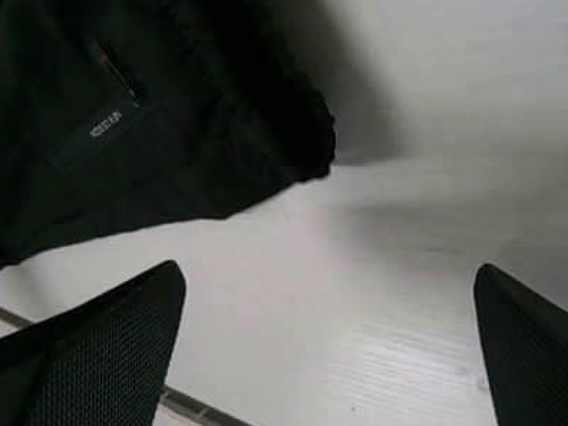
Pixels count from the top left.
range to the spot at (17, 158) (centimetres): 32
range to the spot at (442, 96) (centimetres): 13
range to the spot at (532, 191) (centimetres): 13
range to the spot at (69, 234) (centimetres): 35
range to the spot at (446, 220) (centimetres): 15
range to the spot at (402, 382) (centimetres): 22
